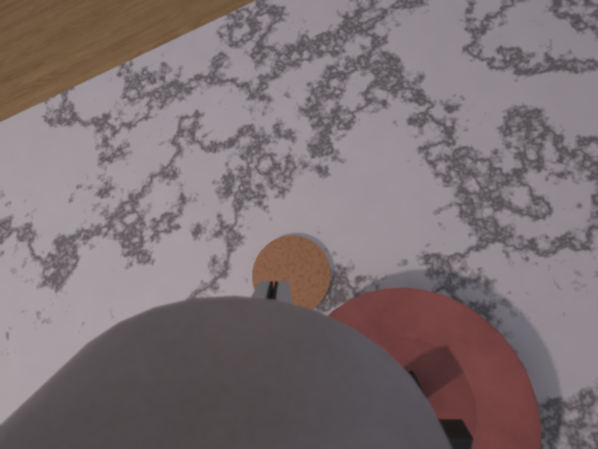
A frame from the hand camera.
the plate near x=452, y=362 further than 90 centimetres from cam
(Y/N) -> N
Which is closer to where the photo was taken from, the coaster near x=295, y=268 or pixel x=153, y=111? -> the coaster near x=295, y=268
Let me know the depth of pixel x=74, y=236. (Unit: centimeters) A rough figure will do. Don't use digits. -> fifty-two centimetres
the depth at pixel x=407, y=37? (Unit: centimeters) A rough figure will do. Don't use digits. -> fifty centimetres
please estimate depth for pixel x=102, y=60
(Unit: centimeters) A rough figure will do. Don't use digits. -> one hundred sixty-five centimetres
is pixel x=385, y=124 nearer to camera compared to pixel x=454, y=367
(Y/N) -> N
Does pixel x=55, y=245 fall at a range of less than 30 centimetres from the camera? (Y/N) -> N
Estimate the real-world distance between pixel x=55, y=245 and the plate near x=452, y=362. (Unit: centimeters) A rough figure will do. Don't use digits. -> fifty-four centimetres
